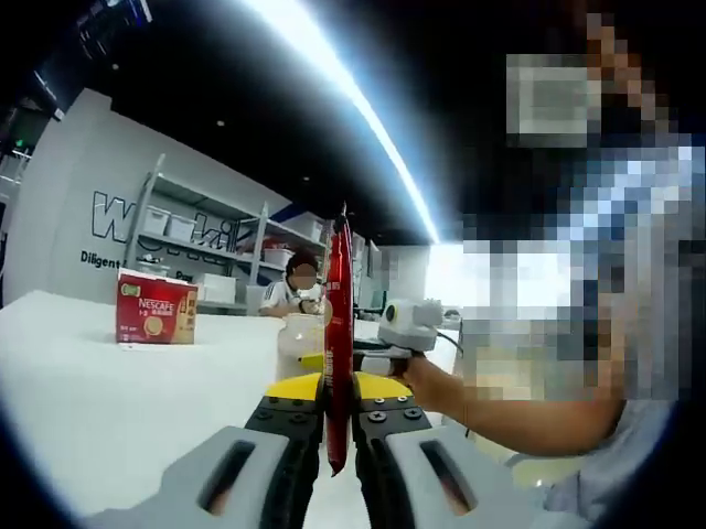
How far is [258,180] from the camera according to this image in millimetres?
3337

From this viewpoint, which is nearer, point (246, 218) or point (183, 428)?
point (183, 428)

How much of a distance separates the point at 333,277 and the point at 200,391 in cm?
37.7

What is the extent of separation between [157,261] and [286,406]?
2.290 m

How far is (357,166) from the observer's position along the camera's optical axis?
3.078m

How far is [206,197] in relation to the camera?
2128 mm

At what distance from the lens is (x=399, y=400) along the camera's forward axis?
0.260 ft

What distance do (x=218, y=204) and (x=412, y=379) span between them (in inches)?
106.14

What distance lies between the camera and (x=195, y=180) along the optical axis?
239.6 cm

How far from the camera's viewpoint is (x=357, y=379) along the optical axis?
9.6 centimetres

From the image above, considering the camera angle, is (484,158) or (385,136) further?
(484,158)

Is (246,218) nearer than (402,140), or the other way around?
(402,140)

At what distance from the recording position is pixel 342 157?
2.850m

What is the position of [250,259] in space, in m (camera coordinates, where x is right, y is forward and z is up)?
(-1.123, 2.646, 0.090)

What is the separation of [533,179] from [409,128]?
6.334 ft

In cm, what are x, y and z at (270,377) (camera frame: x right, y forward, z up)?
(-16.1, 45.2, -24.2)

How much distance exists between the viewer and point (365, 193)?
384.2 centimetres

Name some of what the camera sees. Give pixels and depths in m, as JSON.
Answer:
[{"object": "slim red coffee stick pouch", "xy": [338, 331], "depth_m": 0.096}]
